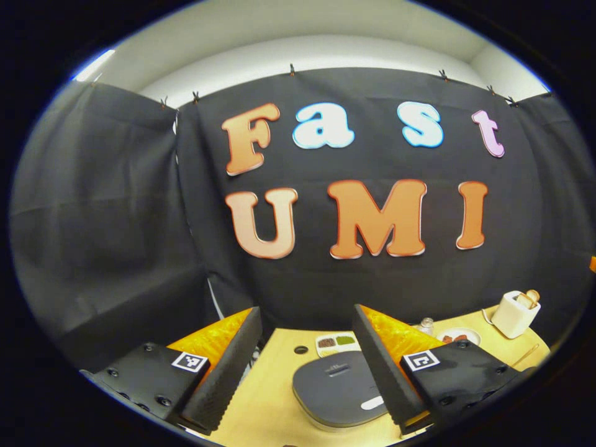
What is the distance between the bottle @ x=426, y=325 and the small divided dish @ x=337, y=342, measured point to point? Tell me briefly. Around 35.5 centimeters.
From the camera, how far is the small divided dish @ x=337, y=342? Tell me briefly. 63.3 centimeters or so.
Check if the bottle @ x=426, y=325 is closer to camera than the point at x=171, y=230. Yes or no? yes
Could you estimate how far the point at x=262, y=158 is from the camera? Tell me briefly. Approximately 75.1 centimeters.
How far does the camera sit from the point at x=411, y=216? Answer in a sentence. The point at x=411, y=216 sits about 63.5 centimeters away.
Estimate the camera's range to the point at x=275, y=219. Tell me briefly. Around 77.1 centimeters.
